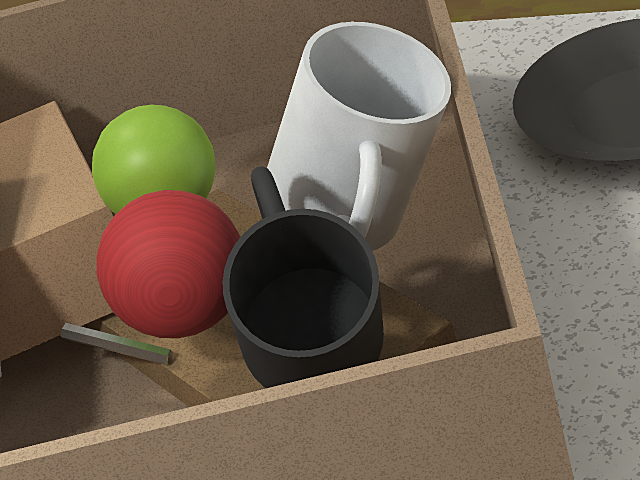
**Compare the point at column 358, row 16 with the mug at column 351, row 143: which one is closer to the camera?**
The mug at column 351, row 143

**is the point at column 238, row 62 behind the point at column 140, row 423 depth-wise**
Yes

**Do you think the point at column 396, row 381 or the point at column 203, row 180 is closer to the camera?**
The point at column 396, row 381

**depth from camera for the point at column 358, row 148**
~89.9 centimeters

